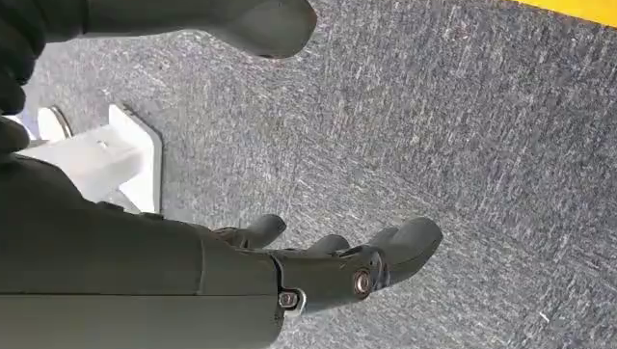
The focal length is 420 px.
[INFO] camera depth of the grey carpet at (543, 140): 21.5 inches
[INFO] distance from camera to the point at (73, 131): 67.3 inches
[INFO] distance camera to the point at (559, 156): 21.2 inches
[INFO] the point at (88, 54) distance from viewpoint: 54.5 inches
